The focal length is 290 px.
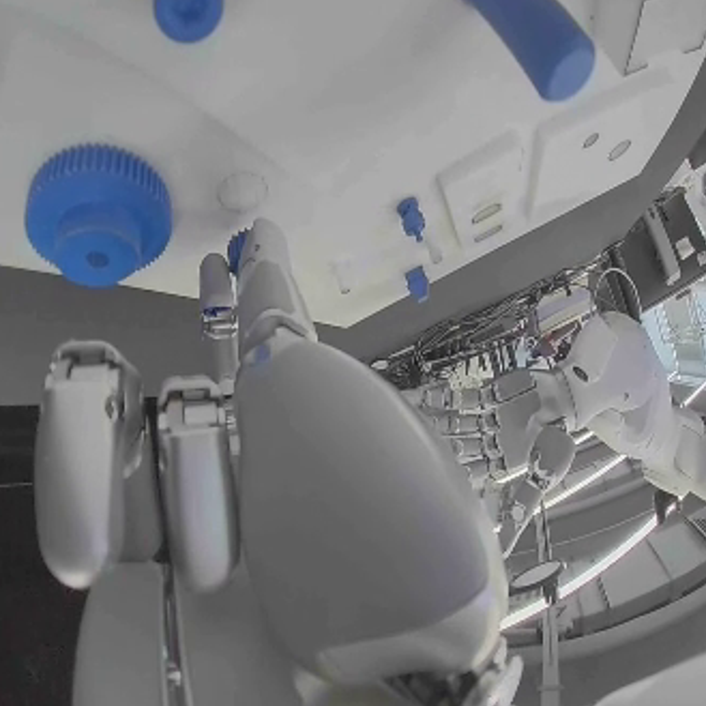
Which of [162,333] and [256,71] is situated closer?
[256,71]

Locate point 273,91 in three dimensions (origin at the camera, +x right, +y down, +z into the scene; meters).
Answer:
(-0.022, -0.063, 0.071)

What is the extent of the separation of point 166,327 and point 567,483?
5263 mm

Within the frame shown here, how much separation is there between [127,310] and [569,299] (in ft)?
3.488

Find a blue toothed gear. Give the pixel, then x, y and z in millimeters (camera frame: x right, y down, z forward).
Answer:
(97, 215), at (-88, -39, 71)

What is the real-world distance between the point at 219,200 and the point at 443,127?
0.107 metres

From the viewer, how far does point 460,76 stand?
0.282 ft

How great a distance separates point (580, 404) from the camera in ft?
0.831

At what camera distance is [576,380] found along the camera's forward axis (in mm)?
260

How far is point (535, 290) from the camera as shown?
24.55 inches

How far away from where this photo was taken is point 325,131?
0.094 metres

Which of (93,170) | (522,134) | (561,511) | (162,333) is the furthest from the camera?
(561,511)

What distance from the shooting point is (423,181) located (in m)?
0.153

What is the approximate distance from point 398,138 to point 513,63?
0.057 metres

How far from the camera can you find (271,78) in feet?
0.218

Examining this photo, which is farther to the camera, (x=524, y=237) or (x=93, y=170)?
(x=524, y=237)

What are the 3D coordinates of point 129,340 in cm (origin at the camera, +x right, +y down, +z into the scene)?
(-18.4, -0.8, 19.5)

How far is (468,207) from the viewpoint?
0.580 ft
